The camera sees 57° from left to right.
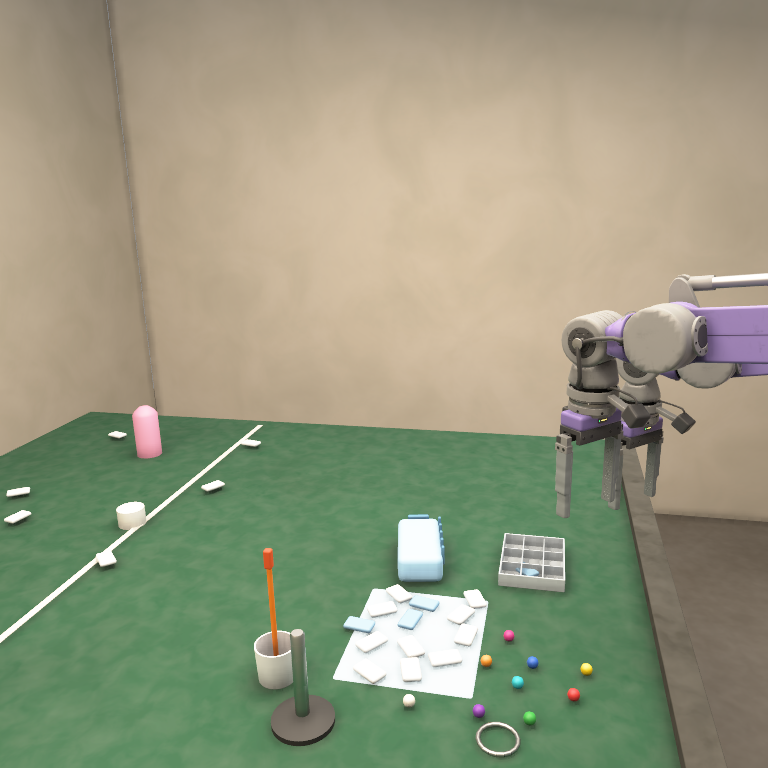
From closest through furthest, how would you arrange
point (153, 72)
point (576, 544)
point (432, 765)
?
point (432, 765) < point (576, 544) < point (153, 72)

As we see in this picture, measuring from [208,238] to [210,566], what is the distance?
219.2 centimetres

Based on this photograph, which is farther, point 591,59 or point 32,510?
point 591,59

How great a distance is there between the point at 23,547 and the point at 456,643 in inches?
37.82

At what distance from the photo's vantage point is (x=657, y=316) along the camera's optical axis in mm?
828

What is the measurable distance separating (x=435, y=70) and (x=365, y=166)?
1.558ft

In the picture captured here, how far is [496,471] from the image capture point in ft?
5.97

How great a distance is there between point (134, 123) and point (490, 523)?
262.3 cm

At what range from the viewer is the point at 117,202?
3206 millimetres

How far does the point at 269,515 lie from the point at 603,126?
2074 millimetres

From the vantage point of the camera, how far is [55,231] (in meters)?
2.82

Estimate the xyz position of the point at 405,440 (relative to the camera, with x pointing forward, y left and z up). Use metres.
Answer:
(2.058, -0.063, -0.166)

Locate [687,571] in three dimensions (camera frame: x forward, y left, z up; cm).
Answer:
(266.1, -115.4, -71.3)

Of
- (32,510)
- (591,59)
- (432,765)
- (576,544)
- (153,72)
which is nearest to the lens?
(432,765)

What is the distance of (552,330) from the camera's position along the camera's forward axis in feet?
9.88

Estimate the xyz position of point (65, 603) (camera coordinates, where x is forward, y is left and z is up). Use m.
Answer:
(1.286, 0.586, -0.404)

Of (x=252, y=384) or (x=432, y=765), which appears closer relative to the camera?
(x=432, y=765)

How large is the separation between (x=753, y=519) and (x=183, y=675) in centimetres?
273.2

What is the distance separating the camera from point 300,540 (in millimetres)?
1492

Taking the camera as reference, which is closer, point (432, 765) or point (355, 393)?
point (432, 765)

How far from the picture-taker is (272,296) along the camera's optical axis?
3271 millimetres

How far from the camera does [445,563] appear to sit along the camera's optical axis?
1386 millimetres

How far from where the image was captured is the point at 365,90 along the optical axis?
9.590ft
